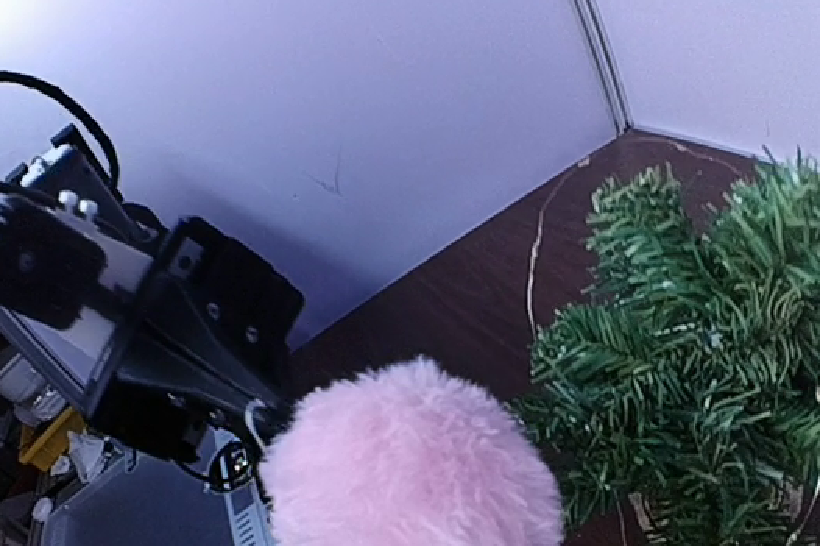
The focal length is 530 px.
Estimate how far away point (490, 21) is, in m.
0.709
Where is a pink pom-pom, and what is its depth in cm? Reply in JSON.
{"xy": [417, 504], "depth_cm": 8.0}
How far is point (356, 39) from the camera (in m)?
0.652
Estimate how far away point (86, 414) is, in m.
0.183
